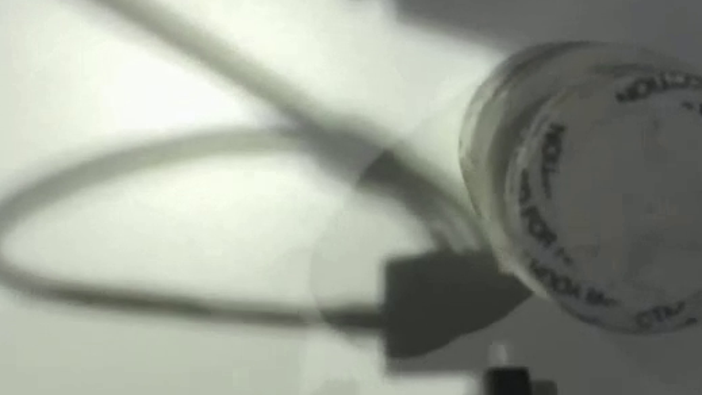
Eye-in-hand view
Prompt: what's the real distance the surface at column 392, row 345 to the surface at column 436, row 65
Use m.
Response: Estimated: 0.067 metres.

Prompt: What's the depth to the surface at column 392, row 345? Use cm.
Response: About 23.7 centimetres.

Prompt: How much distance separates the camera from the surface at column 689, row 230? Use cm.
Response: The surface at column 689, row 230 sits about 14.2 centimetres away.

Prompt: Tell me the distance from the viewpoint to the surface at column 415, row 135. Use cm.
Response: I'd say 22.9 centimetres.

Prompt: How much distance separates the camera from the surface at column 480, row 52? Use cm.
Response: About 22.5 centimetres from the camera.

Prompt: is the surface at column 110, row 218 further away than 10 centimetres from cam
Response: Yes

